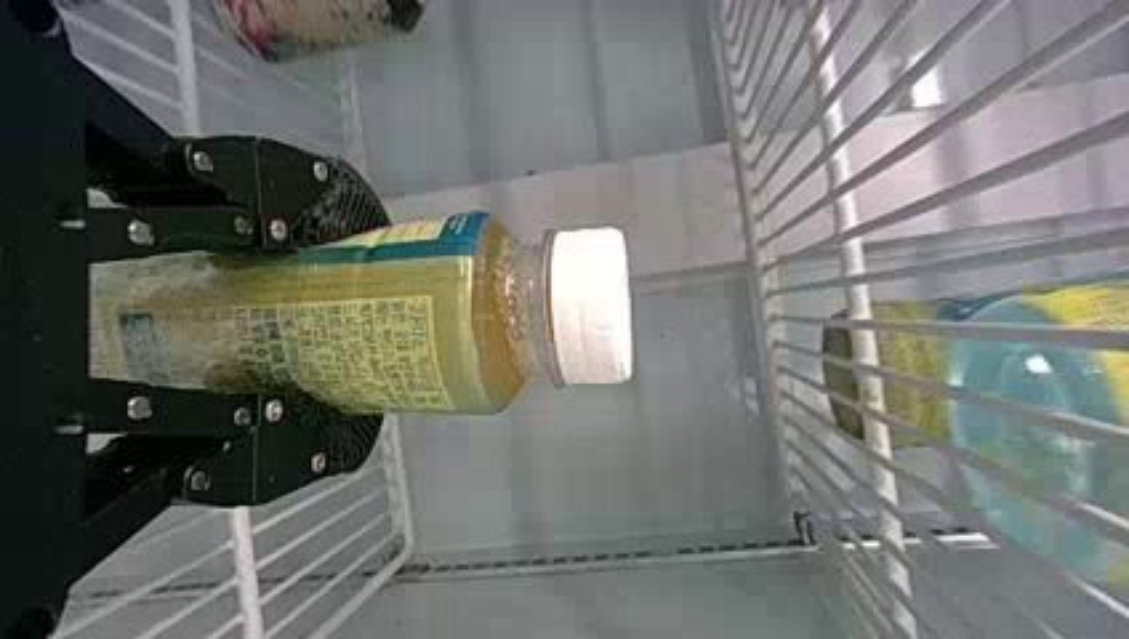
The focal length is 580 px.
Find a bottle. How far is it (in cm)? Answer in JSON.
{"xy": [408, 318], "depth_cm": 13.9}
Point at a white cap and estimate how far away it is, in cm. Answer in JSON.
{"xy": [589, 286], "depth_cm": 14.1}
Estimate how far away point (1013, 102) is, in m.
0.370
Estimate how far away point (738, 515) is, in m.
0.410
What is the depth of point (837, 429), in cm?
27.2
